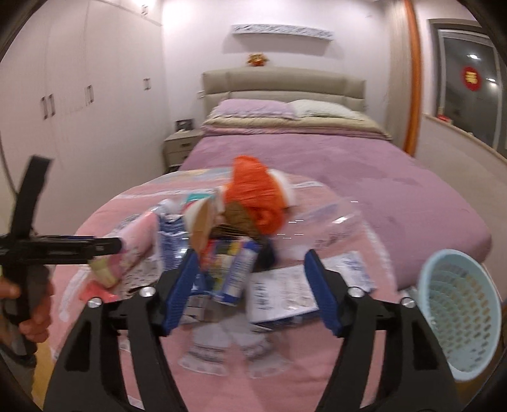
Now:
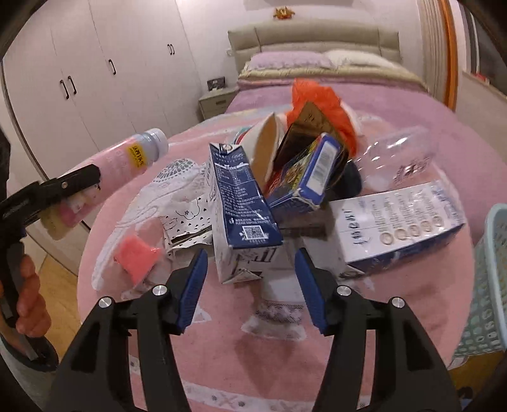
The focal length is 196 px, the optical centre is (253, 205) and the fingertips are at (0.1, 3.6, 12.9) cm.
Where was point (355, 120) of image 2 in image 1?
[290, 191]
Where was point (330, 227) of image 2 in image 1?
[245, 294]
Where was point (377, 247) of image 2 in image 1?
[279, 312]
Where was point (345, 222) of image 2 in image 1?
[255, 292]
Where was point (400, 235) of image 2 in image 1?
[303, 302]
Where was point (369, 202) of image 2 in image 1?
[280, 275]
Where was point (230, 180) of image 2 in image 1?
[171, 246]
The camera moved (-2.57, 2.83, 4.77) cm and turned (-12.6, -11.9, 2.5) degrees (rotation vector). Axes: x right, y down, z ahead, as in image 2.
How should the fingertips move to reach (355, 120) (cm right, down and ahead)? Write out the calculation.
Same point in image 1: (290, 191)
Lens distortion: too large to triangulate
Depth by eye: about 22.9 cm
Right of the camera: about 14.3 cm
Down from the camera: about -12.0 cm
From the fingertips = (right, down, depth) - fingertips = (14.3, -12.0, 22.9) - (0.1, 3.6, 12.9) = (14.2, -15.6, 10.0) cm
Between the fingers? no
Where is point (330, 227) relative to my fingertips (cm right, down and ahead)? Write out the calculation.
Same point in image 1: (245, 294)
Lens distortion: too large to triangulate
Depth by eye: about 14.4 cm
Right of the camera: about 6.0 cm
Down from the camera: about 1.7 cm
From the fingertips = (right, down, depth) - fingertips = (6.0, 1.7, 14.4) - (0.1, 3.6, 12.9) = (5.9, -1.9, 1.5) cm
Between the fingers? no
